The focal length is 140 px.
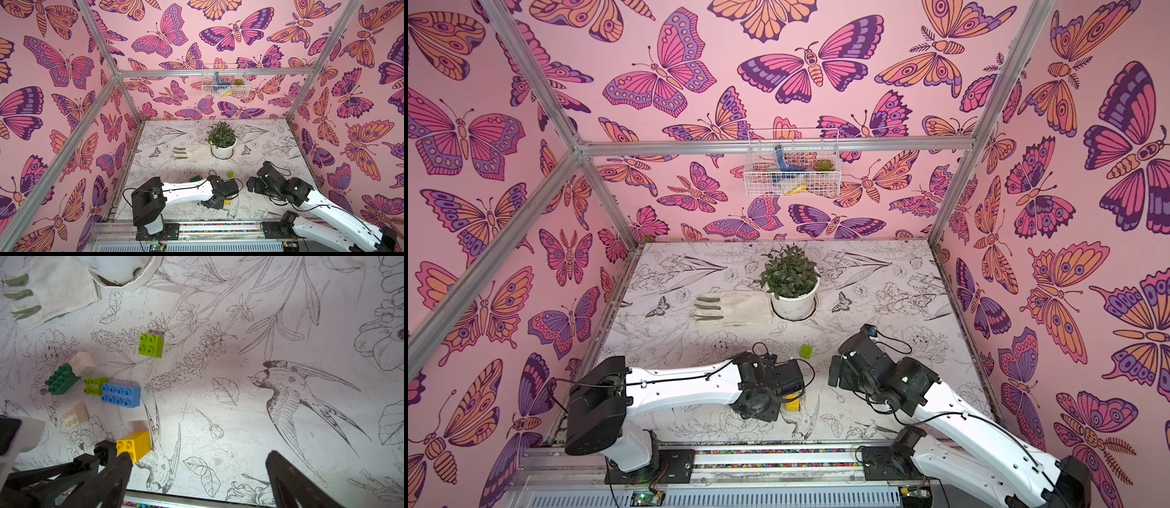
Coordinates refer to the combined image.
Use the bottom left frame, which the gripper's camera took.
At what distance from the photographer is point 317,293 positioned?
6.98 inches

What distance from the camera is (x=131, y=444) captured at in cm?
20.9

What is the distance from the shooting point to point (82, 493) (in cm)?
6.3

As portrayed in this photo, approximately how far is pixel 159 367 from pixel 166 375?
1.8 centimetres

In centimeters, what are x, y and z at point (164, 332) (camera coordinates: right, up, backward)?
(-5.7, 7.3, -23.6)

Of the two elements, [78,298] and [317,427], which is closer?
[317,427]

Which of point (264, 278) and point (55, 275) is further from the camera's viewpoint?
point (55, 275)

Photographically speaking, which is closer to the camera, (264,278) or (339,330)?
(339,330)

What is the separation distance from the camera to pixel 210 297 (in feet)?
0.70

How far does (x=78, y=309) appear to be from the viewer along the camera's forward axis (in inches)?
11.01

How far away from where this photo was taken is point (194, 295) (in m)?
0.22

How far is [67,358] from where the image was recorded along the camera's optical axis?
0.974 feet

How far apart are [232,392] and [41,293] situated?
0.44 meters

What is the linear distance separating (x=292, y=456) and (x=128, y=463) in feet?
0.66

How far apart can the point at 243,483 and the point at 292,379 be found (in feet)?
0.51

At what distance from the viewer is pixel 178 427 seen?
23.1cm

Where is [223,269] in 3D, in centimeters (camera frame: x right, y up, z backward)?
(3.7, 15.0, -20.8)
